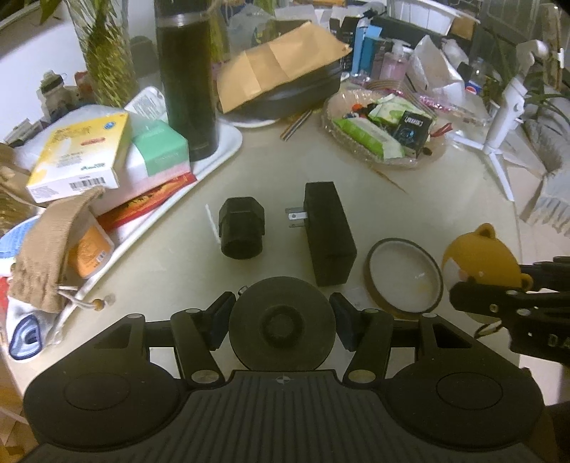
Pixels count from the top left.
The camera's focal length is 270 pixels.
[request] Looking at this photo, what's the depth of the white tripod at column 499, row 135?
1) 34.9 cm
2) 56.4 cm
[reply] 1)
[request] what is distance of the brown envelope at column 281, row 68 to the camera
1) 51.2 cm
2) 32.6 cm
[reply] 2)
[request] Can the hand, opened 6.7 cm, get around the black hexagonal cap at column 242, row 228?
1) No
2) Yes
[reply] 2)
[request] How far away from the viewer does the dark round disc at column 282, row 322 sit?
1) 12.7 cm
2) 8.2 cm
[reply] 1)
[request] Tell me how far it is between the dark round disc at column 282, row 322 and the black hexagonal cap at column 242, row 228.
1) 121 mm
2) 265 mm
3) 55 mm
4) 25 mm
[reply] 1)
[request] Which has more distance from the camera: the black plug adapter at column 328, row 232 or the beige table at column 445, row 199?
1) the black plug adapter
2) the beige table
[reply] 2)
